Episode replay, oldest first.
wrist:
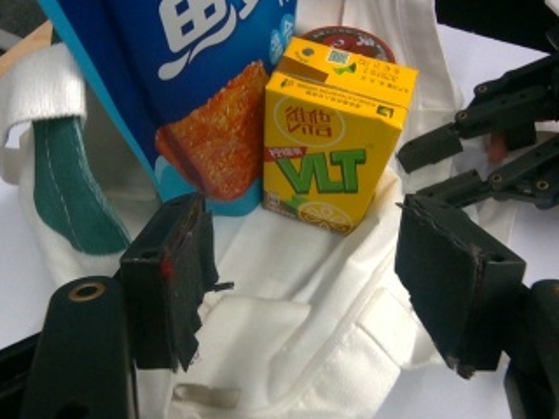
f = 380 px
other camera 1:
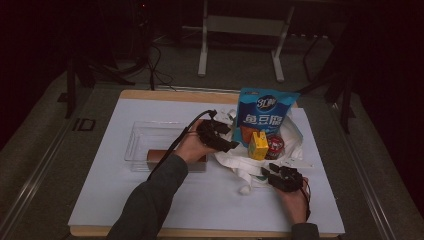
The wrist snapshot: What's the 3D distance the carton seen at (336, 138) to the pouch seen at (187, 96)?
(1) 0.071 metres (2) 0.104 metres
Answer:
1
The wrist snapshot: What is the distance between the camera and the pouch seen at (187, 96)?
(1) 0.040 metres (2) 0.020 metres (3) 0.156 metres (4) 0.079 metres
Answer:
3
